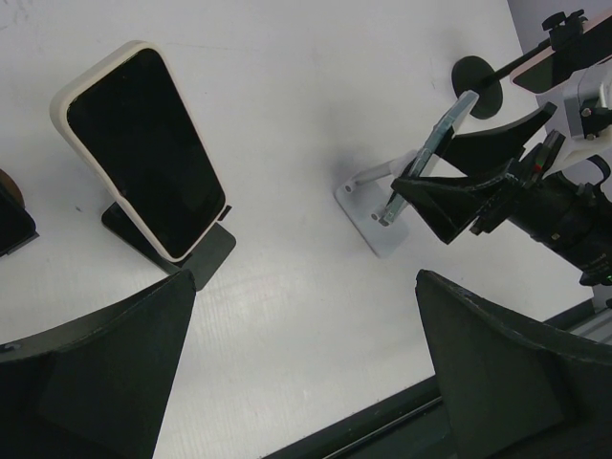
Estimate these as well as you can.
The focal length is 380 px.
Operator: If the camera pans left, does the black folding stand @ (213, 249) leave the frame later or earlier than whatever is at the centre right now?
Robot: later
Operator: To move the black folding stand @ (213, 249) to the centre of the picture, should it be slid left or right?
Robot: right
